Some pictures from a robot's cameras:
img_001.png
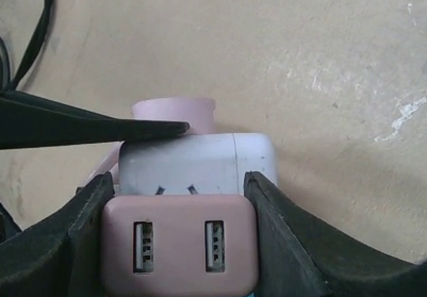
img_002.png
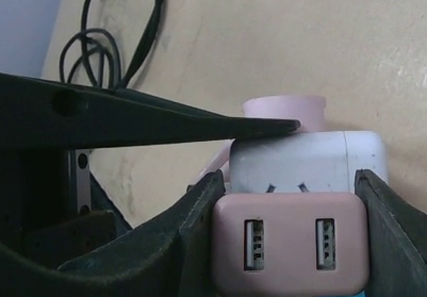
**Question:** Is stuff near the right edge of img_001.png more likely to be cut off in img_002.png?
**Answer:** yes

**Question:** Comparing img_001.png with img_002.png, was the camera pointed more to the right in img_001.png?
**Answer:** yes

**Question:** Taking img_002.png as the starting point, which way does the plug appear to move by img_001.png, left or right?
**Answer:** left

